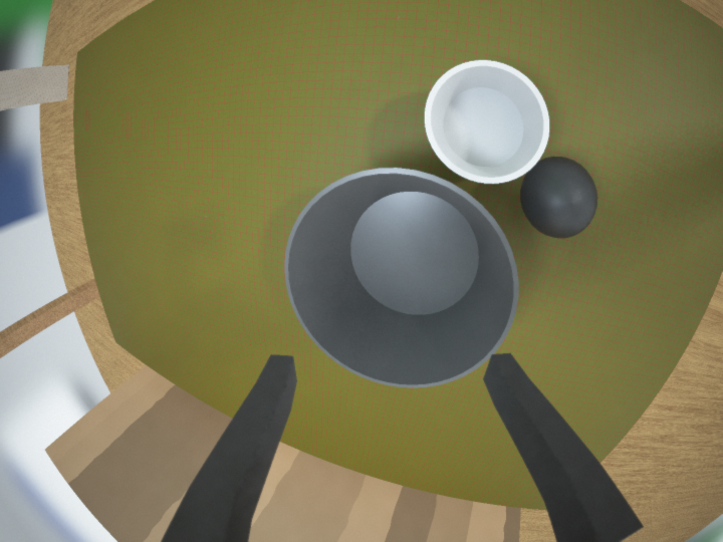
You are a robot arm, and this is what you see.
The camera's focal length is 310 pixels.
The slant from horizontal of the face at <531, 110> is 86 degrees.
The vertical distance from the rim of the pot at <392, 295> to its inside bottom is 72 millimetres.
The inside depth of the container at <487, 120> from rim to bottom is 51 millimetres.
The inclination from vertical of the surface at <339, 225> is 17 degrees.
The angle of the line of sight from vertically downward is 30 degrees.
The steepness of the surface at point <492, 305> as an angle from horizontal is 74 degrees.
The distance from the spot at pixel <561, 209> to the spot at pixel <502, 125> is 79 millimetres.
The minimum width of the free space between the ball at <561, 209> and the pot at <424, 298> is 29 millimetres.
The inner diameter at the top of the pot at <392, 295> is 152 millimetres.
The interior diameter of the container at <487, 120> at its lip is 68 millimetres.
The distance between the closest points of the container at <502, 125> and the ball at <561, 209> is 6 millimetres.
